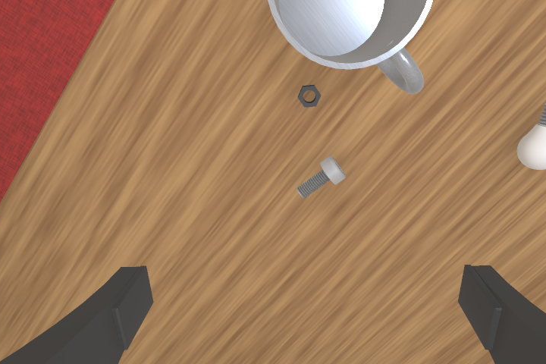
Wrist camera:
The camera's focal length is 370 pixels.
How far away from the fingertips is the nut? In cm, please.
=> 19.3 centimeters
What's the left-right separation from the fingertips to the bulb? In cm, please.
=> 18.8 centimeters right
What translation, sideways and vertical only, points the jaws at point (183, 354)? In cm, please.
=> 12.8 centimeters left, then 23.9 centimeters down
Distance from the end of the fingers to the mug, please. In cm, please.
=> 21.6 centimeters
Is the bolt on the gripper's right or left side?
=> Right
